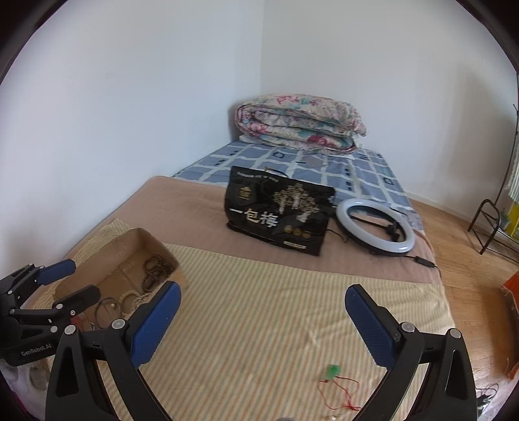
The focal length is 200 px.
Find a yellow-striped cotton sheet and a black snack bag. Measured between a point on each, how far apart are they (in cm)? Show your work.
Yellow-striped cotton sheet: pixel (251, 339), depth ~ 27.4 cm
Black snack bag: pixel (285, 212), depth ~ 41.8 cm
Offset in the image plane ~ 21.6 cm
Depth offset = 41.8 - 27.4 = 14.4 cm
Total distance = sqrt(offset in the image plane**2 + depth offset**2) = sqrt(21.6**2 + 14.4**2) = 26.0 cm
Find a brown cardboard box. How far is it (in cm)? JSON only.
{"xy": [116, 269], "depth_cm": 34.6}
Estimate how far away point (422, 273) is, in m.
0.371
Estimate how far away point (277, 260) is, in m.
0.413
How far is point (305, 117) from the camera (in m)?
0.965
